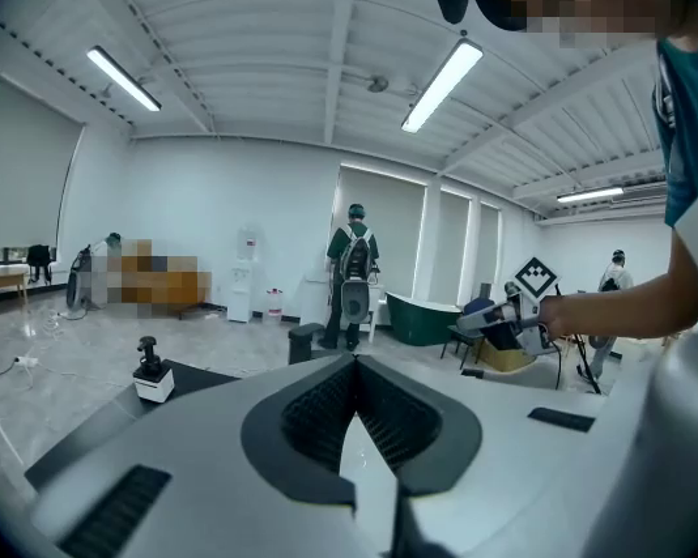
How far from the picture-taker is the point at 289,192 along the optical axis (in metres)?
2.771

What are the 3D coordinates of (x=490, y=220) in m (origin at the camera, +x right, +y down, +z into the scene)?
(2.975, -1.186, 3.436)

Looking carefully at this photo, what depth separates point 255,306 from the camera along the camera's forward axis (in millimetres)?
2923

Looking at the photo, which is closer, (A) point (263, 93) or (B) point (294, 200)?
(A) point (263, 93)

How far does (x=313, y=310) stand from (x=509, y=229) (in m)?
4.316

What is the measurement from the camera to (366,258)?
204.4 cm

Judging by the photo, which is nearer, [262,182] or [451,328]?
[451,328]

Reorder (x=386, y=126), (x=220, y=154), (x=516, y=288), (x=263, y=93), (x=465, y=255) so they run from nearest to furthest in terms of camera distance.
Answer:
1. (x=516, y=288)
2. (x=263, y=93)
3. (x=386, y=126)
4. (x=220, y=154)
5. (x=465, y=255)

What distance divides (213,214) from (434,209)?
3.684m

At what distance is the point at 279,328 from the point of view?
2.676 metres

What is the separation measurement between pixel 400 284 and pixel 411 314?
88.2 centimetres

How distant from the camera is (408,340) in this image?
2.713 m

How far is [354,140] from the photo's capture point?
253.6cm

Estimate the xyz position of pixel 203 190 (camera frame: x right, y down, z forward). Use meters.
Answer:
(-2.324, -1.339, 2.544)

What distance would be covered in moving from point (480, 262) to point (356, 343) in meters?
3.026

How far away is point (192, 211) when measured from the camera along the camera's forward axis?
2.567 meters

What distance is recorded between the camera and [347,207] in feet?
9.886

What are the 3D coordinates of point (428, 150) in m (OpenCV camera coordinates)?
(1.247, -2.022, 2.592)

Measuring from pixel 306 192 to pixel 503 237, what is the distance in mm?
4061

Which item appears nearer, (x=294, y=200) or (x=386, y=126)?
(x=386, y=126)

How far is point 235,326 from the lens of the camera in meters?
2.470

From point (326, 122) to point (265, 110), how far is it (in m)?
0.931

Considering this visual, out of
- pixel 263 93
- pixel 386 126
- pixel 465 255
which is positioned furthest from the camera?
pixel 465 255
